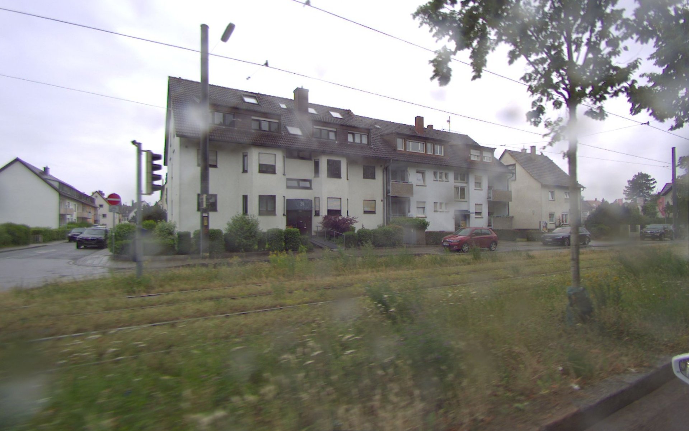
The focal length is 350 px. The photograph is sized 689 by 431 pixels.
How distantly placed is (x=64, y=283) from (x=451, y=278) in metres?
9.27

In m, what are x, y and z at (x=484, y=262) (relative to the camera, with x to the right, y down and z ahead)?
(4.83, 1.49, 12.43)

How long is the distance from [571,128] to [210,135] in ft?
71.9

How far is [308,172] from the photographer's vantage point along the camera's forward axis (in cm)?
2620

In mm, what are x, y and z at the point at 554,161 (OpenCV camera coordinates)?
(28434, -7466, 48349)

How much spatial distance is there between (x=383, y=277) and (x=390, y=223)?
50.7 feet

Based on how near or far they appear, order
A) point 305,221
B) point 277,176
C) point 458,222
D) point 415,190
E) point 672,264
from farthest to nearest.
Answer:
point 458,222 > point 415,190 > point 305,221 > point 277,176 > point 672,264

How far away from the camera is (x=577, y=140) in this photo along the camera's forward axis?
4428 mm

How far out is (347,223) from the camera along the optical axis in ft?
83.6

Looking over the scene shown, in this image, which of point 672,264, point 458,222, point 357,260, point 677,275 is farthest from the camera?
point 458,222

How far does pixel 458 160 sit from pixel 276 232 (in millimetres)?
21148

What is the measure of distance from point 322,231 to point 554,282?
64.9 feet

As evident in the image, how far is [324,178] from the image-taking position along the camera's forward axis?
1033 inches

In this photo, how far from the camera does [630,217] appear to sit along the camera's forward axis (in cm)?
4296

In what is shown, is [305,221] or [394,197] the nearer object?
[305,221]

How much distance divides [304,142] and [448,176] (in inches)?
608

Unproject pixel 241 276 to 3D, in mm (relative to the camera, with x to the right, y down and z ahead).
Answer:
(-2914, 1528, 9739)

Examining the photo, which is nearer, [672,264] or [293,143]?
[672,264]

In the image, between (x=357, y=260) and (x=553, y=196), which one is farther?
(x=553, y=196)

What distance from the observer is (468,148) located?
3595cm

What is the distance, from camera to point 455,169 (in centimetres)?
3475

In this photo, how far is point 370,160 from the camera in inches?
1157

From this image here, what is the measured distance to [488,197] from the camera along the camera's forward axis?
38.8 m
